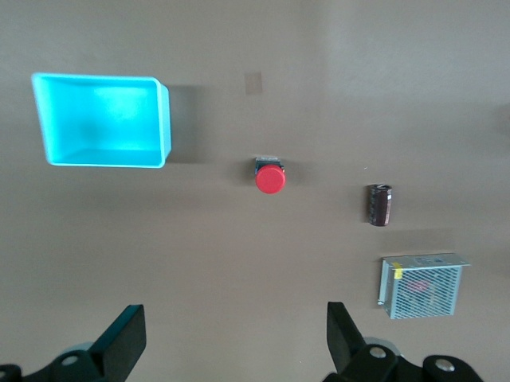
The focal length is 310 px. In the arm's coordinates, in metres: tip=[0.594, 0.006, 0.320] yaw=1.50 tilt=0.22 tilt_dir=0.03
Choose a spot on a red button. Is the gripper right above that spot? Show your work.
Red button: at (269, 178)
Spot straight below the gripper: (245, 169)
Offset right in the image ≈ 0.033 m
Offset up in the image ≈ 0.003 m
Image right, in the arm's axes = (cos(yaw), sin(yaw)) = (cos(1.50), sin(1.50)) = (0.071, 0.997)
Image up, in the arm's axes = (-sin(yaw), cos(yaw)) = (-0.997, 0.071)
Move = offset right × image right + offset up × image up = 0.033 × (0.071, 0.997) + 0.003 × (-0.997, 0.071) = (-0.001, 0.033) m
New position = tip + move = (0.594, 0.006) + (-0.001, 0.033) = (0.593, 0.039) m
Distance to move = √((-0.001)² + 0.033²) = 0.033 m
Lined up (within 0.02 m)? 0.033 ≥ 0.02, so no
